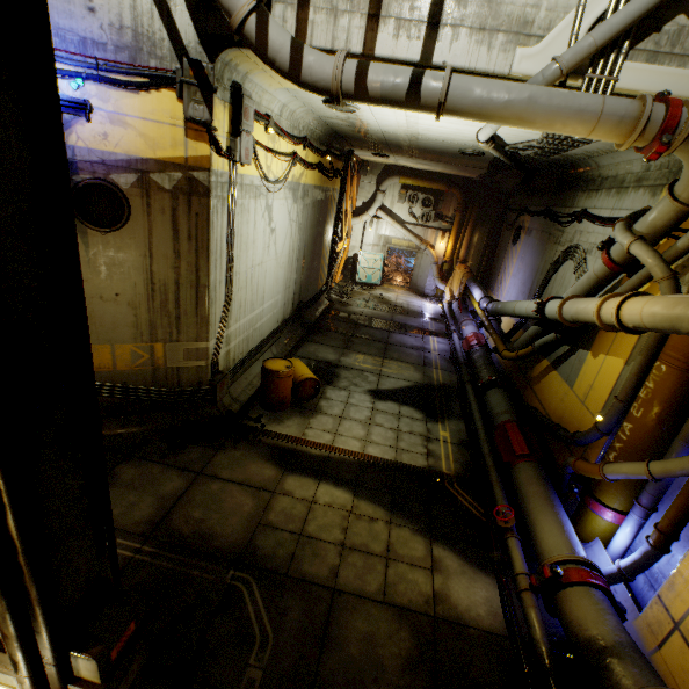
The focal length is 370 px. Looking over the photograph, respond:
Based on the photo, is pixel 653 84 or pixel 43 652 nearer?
pixel 43 652

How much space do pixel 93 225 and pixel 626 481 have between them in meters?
9.90

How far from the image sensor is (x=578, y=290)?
8.02 meters

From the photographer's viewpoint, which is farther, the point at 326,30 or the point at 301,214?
the point at 301,214

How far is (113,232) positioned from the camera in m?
6.40

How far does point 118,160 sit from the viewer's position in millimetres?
6041

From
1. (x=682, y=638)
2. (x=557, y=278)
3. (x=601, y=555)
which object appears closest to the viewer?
(x=682, y=638)

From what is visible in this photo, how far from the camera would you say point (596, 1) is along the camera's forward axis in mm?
4796

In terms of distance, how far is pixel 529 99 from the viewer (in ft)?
16.0

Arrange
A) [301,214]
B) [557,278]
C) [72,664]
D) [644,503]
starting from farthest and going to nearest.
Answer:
1. [301,214]
2. [557,278]
3. [644,503]
4. [72,664]

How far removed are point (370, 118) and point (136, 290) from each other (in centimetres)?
713

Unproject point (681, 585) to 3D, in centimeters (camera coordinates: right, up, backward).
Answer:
(450, -322, -483)

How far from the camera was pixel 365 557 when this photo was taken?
6037 mm

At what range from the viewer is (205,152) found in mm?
6477

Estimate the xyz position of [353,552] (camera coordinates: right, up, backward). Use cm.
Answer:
(15, -346, -608)

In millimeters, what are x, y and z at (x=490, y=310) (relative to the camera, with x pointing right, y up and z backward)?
(5136, 1191, -13039)

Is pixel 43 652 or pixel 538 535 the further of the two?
pixel 538 535

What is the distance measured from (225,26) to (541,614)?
9.91 m

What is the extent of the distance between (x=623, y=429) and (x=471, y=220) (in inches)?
707

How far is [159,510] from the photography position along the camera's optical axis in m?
6.27

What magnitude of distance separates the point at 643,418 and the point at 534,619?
355 centimetres

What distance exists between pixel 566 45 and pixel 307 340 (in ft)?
35.4

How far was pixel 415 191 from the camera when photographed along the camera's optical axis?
22.0 metres
